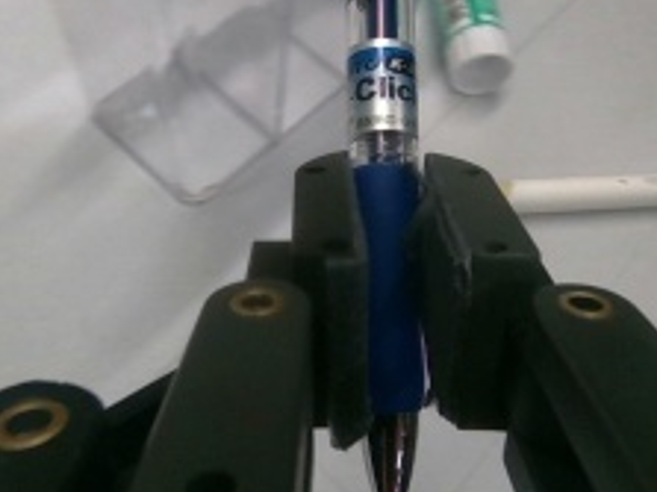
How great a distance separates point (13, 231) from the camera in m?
0.215

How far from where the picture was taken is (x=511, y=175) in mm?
251

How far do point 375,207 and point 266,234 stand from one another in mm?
119

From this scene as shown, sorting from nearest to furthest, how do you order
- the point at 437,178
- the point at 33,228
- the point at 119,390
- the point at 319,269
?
the point at 319,269 < the point at 437,178 < the point at 119,390 < the point at 33,228

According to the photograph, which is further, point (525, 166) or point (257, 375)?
point (525, 166)

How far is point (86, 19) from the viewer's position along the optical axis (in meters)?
0.178

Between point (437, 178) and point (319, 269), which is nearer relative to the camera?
point (319, 269)

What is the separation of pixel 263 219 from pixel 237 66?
60mm

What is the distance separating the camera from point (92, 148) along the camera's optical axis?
233mm

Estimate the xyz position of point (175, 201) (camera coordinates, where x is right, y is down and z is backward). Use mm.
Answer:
(-54, -16, -228)

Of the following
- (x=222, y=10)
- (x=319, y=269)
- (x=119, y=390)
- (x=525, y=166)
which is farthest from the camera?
(x=525, y=166)

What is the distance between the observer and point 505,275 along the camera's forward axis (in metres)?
0.083

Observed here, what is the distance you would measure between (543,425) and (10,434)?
6.0cm

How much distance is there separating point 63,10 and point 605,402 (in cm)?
18.1

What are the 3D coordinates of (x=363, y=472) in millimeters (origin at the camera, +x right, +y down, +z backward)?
(11, 70, -194)

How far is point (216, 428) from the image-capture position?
60 millimetres

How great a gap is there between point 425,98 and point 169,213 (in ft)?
0.373

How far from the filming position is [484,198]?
0.100 meters

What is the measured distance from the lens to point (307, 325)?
0.251 feet

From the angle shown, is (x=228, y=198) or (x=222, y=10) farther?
(x=228, y=198)

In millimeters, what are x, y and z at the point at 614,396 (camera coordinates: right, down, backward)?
(29, 15, -63)

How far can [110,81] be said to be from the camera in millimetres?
197

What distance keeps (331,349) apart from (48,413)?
0.037 m
